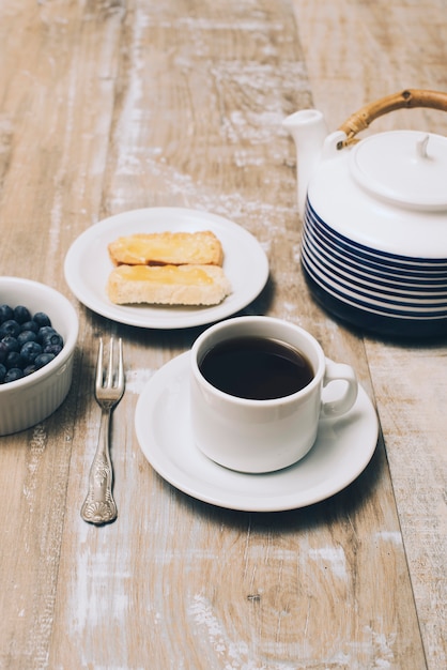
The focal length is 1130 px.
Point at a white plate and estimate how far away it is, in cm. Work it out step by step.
Position in the image: (237, 486)
Endpoints: (137, 432), (361, 471)
Apparent size = √((361 − 137)² + (471 − 432)²) = 227 px
True size ≈ 14.2 cm
Distance = focal length × true size / apparent size = 1130 × 14.2 / 227 = 70.7 cm
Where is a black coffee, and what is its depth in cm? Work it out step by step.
Position in the image: (256, 368)
Endpoints: (200, 363), (312, 372)
Apparent size = √((312 − 200)² + (372 − 363)²) = 112 px
True size ≈ 7.0 cm
Distance = focal length × true size / apparent size = 1130 × 7.0 / 112 = 70.6 cm
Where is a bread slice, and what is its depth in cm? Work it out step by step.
Position in the image: (168, 285)
Endpoints: (107, 285), (230, 286)
Apparent size = √((230 − 107)² + (286 − 285)²) = 123 px
True size ≈ 9.0 cm
Distance = focal length × true size / apparent size = 1130 × 9.0 / 123 = 82.7 cm
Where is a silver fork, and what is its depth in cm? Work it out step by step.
Position in the image: (102, 459)
Endpoints: (97, 523), (112, 339)
Apparent size = √((112 − 97)² + (523 − 339)²) = 185 px
True size ≈ 11.6 cm
Distance = focal length × true size / apparent size = 1130 × 11.6 / 185 = 70.9 cm
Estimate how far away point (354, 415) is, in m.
0.740
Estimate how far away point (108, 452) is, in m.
0.732
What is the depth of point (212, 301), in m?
0.829
